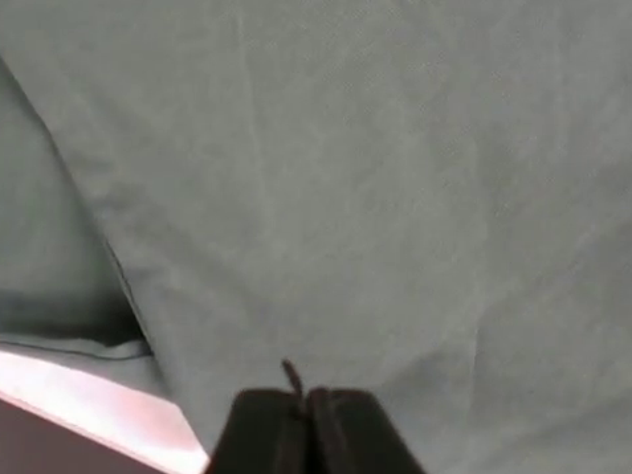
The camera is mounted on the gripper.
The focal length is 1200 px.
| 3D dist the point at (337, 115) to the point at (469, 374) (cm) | 6.4 |
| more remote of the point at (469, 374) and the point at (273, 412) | point at (469, 374) |
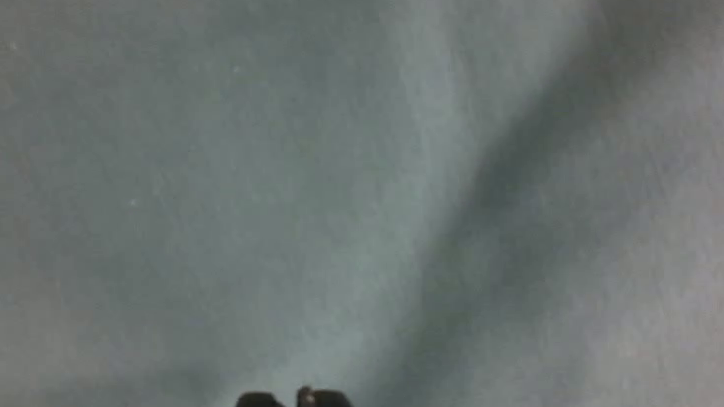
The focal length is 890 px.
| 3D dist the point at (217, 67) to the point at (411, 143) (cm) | 3.2 |
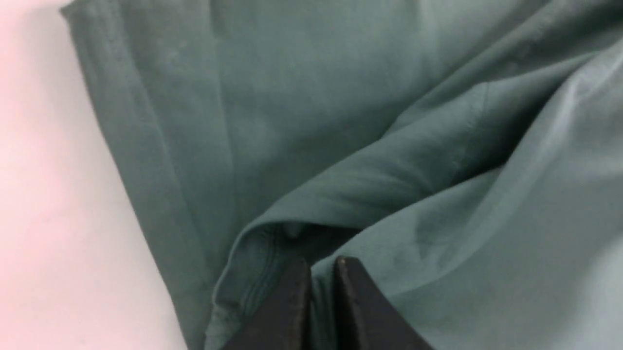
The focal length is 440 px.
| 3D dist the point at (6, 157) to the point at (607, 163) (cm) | 25.3 |
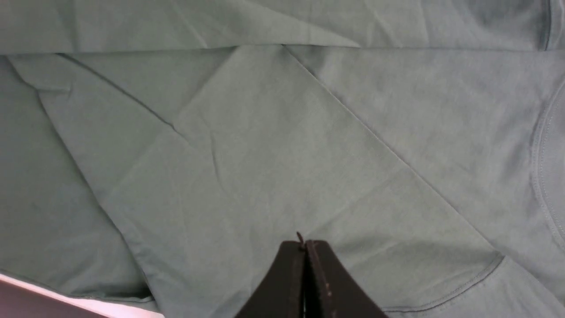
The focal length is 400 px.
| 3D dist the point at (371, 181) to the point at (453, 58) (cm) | 11.4 |
